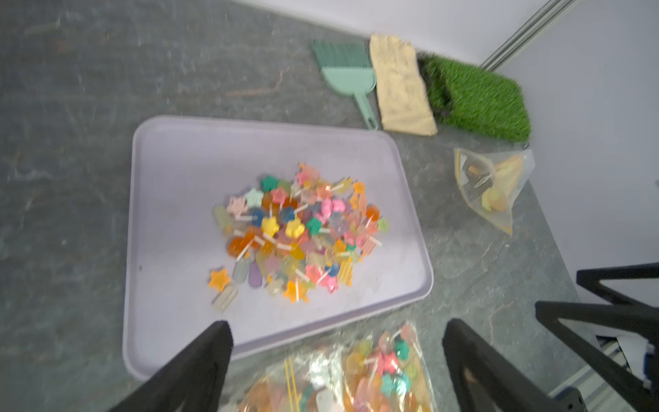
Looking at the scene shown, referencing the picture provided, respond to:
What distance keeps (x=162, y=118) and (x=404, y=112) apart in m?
0.413

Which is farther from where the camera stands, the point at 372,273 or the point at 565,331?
the point at 372,273

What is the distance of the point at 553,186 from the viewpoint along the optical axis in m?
0.564

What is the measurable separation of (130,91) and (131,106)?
2.2cm

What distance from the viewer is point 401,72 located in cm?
50.6

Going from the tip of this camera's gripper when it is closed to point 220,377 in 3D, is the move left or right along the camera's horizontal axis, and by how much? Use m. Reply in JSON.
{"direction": "left", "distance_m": 0.043}

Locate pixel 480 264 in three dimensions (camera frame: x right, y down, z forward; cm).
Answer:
(27.1, 10.5, 42.2)

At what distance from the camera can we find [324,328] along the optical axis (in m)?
0.278

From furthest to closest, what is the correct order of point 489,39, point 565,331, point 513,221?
point 489,39
point 513,221
point 565,331

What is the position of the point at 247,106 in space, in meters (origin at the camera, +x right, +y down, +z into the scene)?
(-0.127, -0.137, 0.350)

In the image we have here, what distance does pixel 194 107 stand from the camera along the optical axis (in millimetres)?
318

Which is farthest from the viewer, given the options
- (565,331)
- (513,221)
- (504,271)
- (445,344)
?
(513,221)

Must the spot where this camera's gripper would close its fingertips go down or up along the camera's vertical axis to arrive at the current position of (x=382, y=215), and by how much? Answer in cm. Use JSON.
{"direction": "up", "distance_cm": 3.2}

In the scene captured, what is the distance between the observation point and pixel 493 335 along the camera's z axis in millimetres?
381

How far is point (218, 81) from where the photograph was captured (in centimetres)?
34.6

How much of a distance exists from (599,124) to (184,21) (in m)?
0.831

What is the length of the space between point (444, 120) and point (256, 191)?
16.48 inches

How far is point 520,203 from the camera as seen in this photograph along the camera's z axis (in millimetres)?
534

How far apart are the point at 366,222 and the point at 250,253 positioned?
0.560 feet

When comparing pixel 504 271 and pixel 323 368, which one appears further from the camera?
pixel 504 271

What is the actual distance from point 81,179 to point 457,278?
0.520m

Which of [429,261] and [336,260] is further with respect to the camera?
[429,261]

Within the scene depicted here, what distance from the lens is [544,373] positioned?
0.397 metres

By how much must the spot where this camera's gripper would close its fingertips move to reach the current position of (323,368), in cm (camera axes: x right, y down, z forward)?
(-0.9, 11.7, 15.5)

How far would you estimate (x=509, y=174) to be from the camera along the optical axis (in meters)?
0.436

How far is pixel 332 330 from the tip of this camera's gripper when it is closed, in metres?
0.217

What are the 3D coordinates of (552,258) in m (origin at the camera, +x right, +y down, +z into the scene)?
(0.491, 0.116, 0.513)
